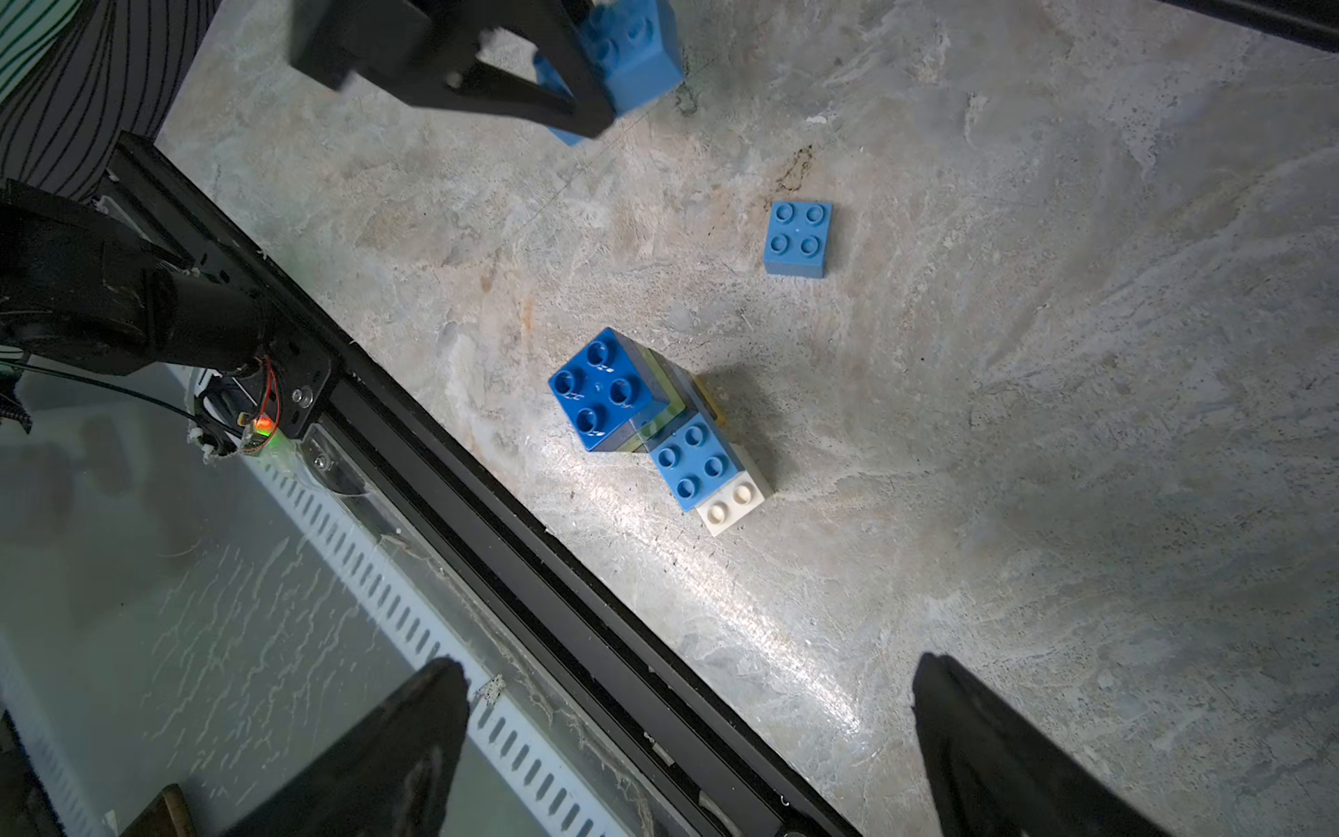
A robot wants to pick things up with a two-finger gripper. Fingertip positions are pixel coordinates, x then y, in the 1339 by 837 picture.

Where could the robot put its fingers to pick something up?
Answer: [[565, 456], [705, 350]]

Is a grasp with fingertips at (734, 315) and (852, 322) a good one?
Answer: No

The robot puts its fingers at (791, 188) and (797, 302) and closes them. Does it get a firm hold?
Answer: Yes

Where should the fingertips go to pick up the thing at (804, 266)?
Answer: [[750, 241], [848, 248]]

